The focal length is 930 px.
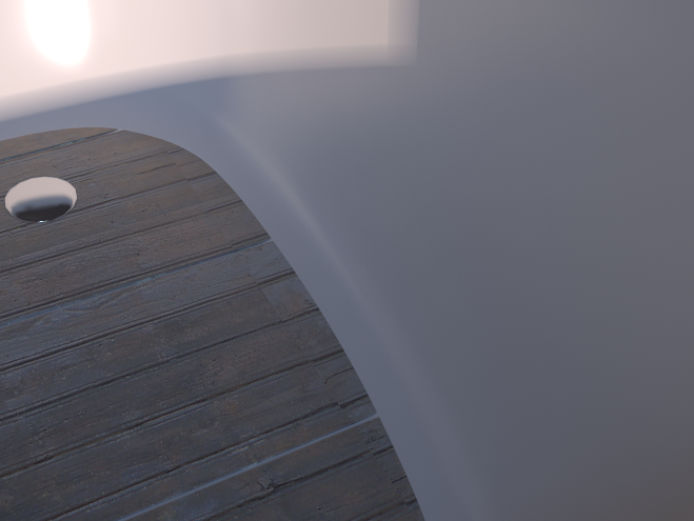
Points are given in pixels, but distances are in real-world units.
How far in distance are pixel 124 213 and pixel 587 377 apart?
2.82 ft

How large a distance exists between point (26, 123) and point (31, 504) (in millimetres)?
820

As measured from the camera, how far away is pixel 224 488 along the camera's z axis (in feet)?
4.01

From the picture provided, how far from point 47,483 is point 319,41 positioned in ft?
2.65

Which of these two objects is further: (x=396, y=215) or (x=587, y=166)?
(x=396, y=215)

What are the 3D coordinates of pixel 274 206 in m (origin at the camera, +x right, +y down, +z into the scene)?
(-0.13, -0.09, 1.61)

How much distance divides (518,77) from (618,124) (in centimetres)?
18

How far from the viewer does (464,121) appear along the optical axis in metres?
1.27

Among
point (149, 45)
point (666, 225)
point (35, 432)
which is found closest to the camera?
point (666, 225)

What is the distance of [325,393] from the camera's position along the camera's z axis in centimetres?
135

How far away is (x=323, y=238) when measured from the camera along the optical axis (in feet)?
5.04

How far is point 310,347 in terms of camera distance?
1414 millimetres

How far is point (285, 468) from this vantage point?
1256mm

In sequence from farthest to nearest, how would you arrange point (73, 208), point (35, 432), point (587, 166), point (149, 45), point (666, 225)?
point (149, 45), point (73, 208), point (35, 432), point (587, 166), point (666, 225)

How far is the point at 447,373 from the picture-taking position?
1.30 m

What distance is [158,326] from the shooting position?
4.64 feet

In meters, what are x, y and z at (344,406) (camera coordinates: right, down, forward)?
(0.00, 0.21, 1.34)

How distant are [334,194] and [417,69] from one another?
0.27 meters

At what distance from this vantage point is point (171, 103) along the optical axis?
177 cm

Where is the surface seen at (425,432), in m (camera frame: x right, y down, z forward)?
(0.11, 0.24, 1.29)

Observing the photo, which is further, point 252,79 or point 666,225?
point 252,79

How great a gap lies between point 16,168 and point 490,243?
0.89 m
